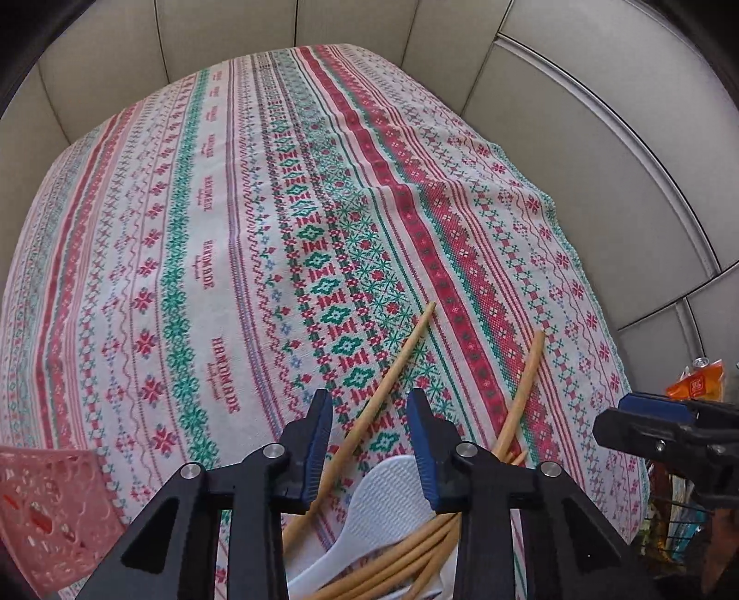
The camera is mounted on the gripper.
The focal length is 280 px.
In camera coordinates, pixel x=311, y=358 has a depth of 15 cm.
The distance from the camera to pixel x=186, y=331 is 14 cm.
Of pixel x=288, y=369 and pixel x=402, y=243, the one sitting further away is pixel x=402, y=243.
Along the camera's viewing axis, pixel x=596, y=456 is 15 cm out.
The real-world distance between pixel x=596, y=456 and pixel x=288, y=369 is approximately 23 cm.
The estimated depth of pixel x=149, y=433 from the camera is 11 cm.
